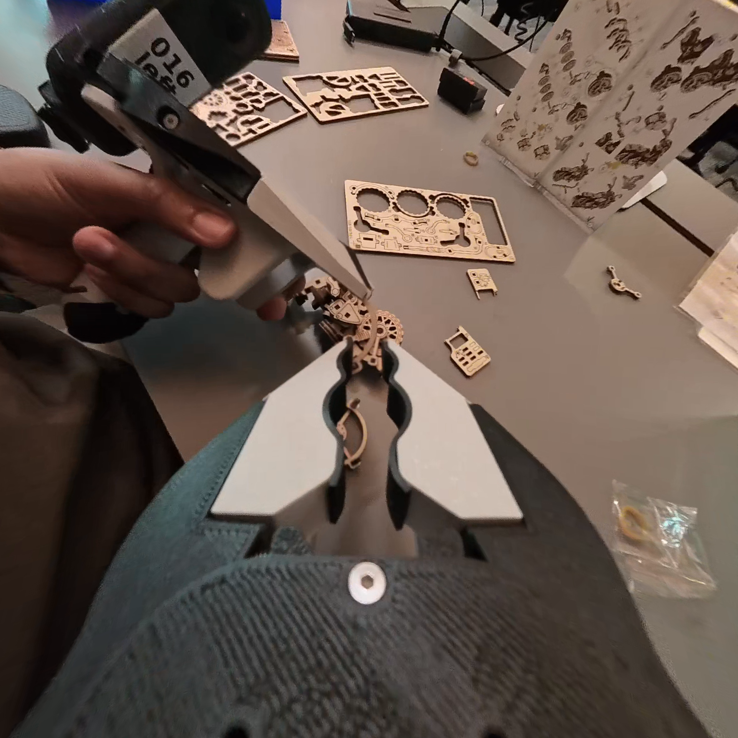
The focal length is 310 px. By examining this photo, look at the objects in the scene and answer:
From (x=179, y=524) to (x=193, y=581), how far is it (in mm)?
13

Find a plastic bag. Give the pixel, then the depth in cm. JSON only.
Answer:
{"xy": [659, 547], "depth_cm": 20.1}

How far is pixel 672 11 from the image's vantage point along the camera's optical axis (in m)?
0.262

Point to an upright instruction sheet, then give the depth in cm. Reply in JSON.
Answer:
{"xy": [599, 100], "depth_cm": 30.9}

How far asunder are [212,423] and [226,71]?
204 millimetres

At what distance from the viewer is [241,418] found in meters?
0.088

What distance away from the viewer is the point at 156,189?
13.3 cm

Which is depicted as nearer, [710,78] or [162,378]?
[162,378]

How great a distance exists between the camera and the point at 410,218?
0.993 feet

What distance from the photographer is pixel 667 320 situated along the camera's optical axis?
312mm

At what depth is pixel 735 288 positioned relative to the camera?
1.170 ft

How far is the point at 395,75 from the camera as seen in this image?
420mm

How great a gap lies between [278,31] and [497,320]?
478 mm

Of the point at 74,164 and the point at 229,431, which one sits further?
the point at 74,164

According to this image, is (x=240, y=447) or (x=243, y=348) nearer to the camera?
(x=240, y=447)

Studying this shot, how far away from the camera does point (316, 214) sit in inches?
11.26

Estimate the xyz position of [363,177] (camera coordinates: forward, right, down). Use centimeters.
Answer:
(32.1, -0.6, -19.8)

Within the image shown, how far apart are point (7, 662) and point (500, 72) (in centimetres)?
77.4

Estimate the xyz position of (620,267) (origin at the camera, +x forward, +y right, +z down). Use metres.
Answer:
(0.336, 0.273, -0.110)
